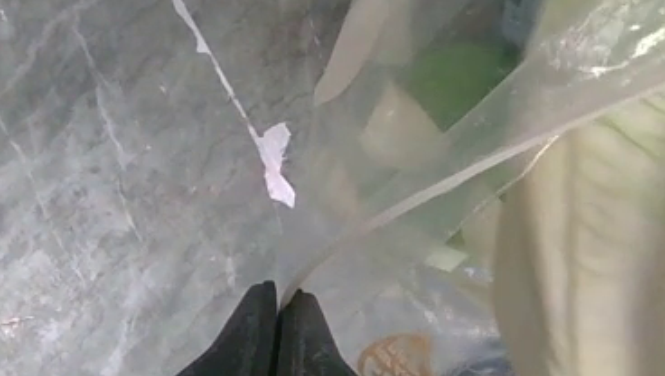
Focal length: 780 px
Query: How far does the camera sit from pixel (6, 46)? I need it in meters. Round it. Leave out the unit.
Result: 0.23
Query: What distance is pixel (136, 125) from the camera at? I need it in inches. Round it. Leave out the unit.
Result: 10
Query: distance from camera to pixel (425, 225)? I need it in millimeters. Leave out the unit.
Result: 146
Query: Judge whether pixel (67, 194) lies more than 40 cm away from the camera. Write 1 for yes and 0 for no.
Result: 0
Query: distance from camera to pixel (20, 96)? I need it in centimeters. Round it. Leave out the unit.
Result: 24
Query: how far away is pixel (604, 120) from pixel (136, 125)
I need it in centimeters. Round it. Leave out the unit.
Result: 17
